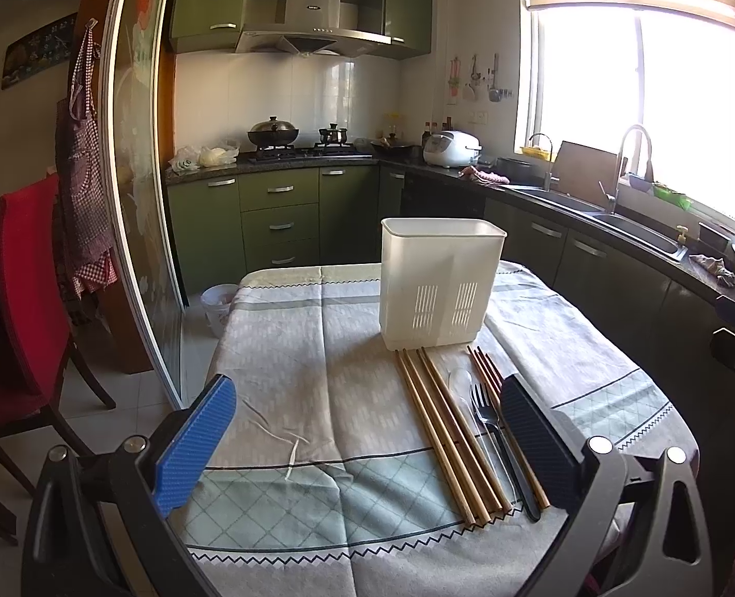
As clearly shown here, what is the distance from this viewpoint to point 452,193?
4.458ft

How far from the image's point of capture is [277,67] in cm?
171.2

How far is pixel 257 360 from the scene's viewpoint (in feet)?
1.232

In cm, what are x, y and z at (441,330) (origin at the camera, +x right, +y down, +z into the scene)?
(9.4, 4.1, 39.9)

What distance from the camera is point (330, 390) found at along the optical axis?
34.2 centimetres

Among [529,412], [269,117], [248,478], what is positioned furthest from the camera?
[269,117]

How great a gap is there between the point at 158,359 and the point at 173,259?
3.090 feet

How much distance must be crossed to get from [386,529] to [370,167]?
1901 millimetres

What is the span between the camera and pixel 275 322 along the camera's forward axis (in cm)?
45.0

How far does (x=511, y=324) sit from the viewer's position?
1.516 ft

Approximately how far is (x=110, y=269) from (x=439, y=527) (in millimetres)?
1304

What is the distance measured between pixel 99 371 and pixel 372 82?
264.1cm

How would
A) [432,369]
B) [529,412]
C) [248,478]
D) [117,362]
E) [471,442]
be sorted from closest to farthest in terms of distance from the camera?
[529,412], [248,478], [471,442], [432,369], [117,362]

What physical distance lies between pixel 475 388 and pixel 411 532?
7.47 inches

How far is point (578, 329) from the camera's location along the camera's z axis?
0.451 metres

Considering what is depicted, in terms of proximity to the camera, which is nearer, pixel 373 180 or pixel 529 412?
pixel 529 412

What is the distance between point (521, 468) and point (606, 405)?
0.167 m

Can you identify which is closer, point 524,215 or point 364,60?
point 524,215

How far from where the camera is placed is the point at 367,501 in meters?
0.227

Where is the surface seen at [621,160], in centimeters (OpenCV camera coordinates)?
(105.7, -56.4, 91.0)

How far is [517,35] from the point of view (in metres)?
1.213

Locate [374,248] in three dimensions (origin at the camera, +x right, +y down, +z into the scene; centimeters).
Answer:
(5.1, -34.3, 215.1)

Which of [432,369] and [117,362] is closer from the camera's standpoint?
[432,369]
